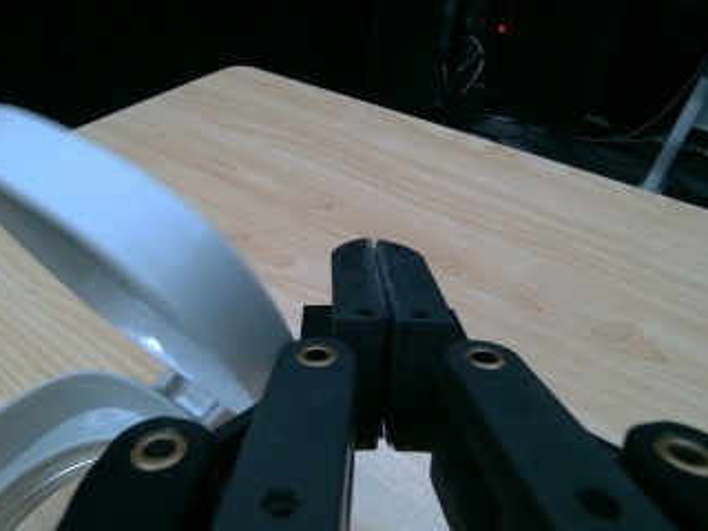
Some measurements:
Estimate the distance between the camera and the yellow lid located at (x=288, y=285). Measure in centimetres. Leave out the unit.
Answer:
not in view
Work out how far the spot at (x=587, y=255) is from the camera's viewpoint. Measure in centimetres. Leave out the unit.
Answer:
33.6
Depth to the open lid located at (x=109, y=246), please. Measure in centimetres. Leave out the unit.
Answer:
6.7
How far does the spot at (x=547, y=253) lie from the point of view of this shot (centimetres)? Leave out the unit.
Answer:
33.6
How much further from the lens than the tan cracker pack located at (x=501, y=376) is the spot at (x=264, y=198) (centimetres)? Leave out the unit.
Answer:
no tan cracker pack in this image
